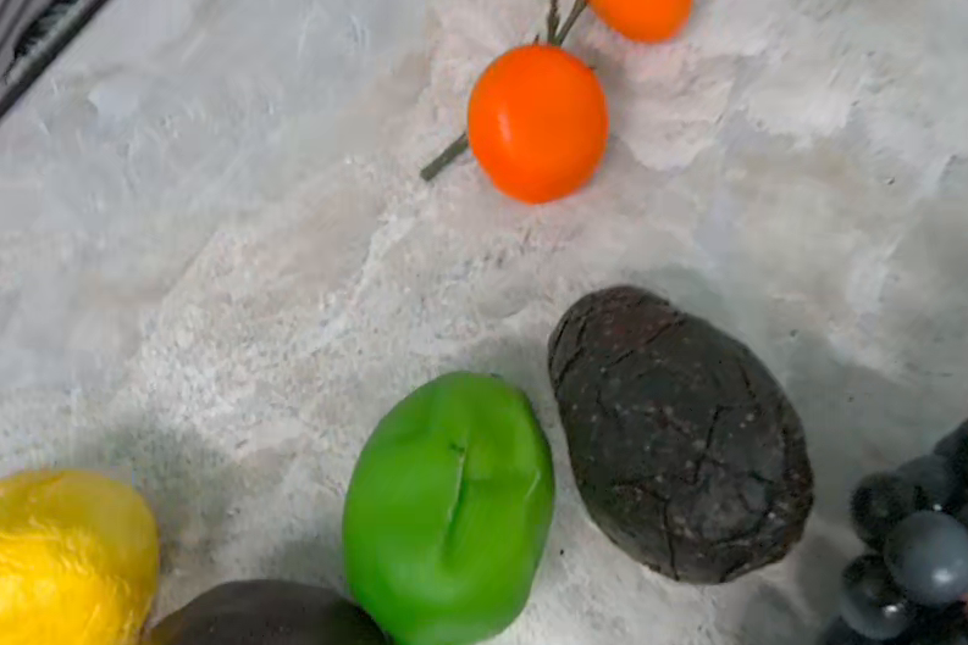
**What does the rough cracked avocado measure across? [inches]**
2.2

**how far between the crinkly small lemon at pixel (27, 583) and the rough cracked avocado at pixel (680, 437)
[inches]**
5.9

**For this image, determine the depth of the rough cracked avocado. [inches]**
7.3

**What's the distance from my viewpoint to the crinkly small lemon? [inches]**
7.2

